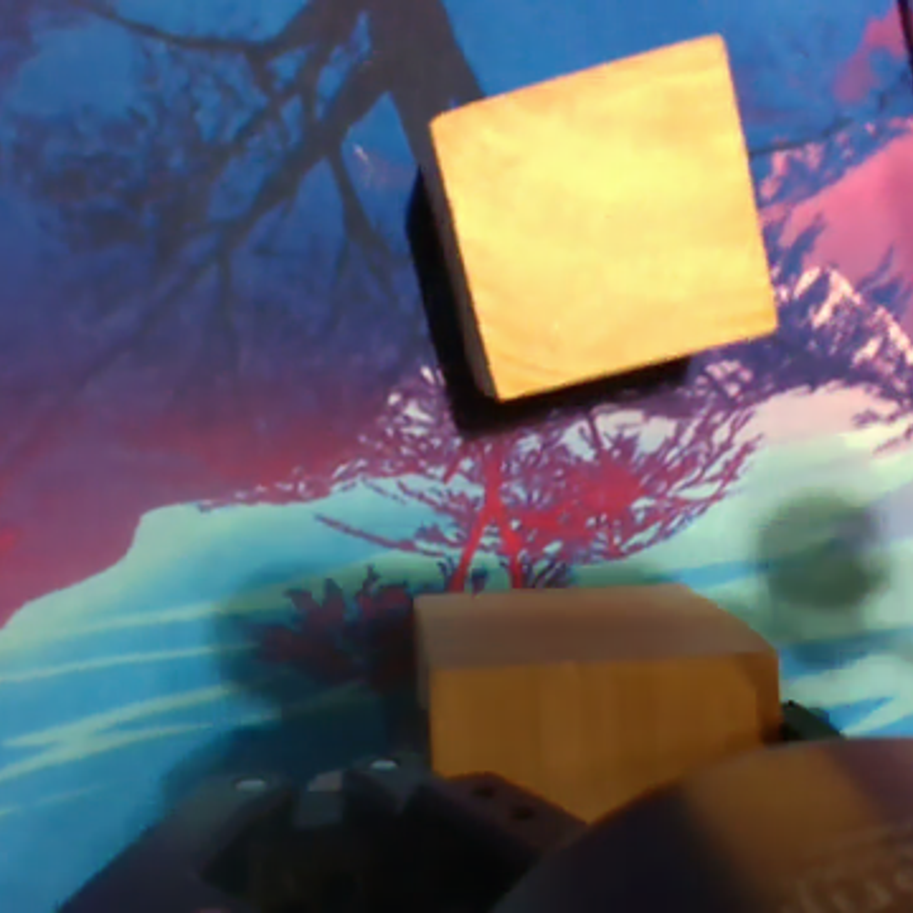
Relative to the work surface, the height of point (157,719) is 0.0 centimetres.
